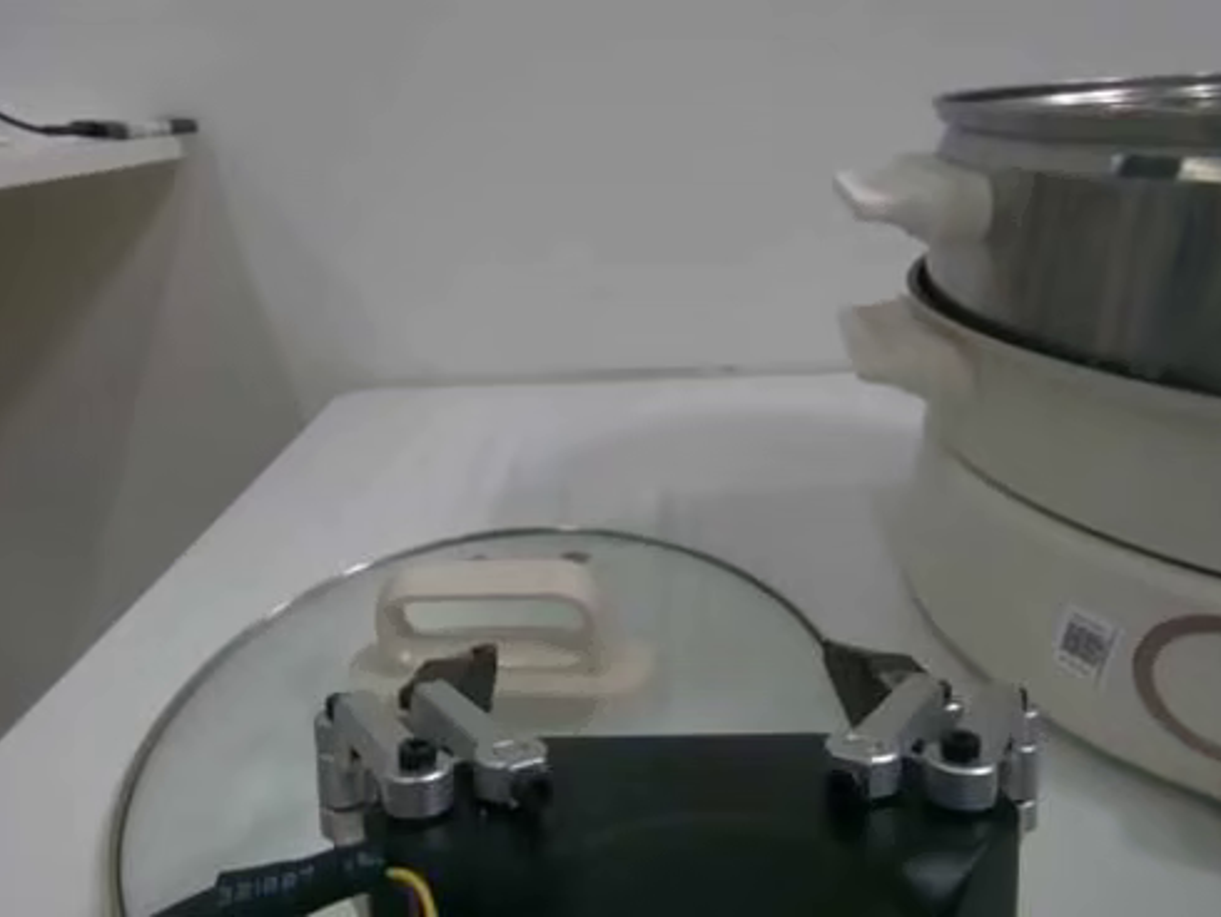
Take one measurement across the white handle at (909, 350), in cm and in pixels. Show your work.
True size ≈ 3.8 cm
Edge pixels: (853, 362), (953, 342)
Size in the image = √((953 - 853)² + (362 - 342)²) = 102 px
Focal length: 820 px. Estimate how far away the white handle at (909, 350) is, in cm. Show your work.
Distance from the camera = focal length × true size / size in the image = 820 × 3.8 / 102 = 30.5 cm
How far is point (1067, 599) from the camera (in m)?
0.282
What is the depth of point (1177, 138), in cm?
21.0
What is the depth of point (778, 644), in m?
0.365
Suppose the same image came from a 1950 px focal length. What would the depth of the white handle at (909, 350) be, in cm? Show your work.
Distance from the camera = focal length × true size / size in the image = 1950 × 3.8 / 102 = 72.6 cm
